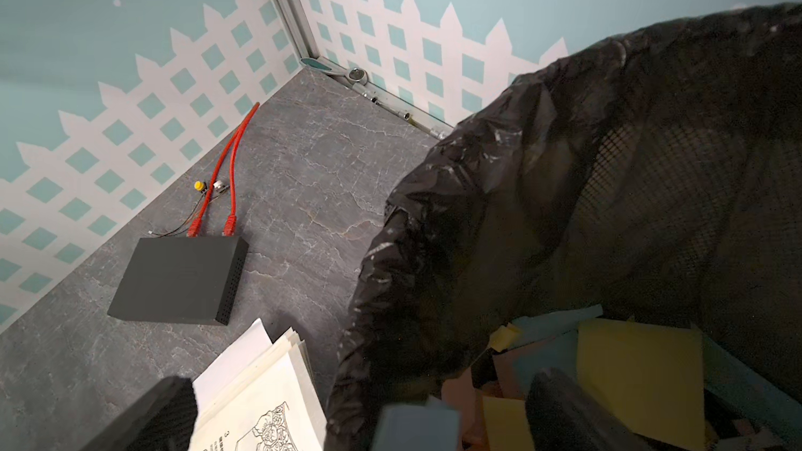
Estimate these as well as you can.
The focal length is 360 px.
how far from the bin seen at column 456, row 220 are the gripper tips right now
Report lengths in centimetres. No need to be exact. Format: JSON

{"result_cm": 6}

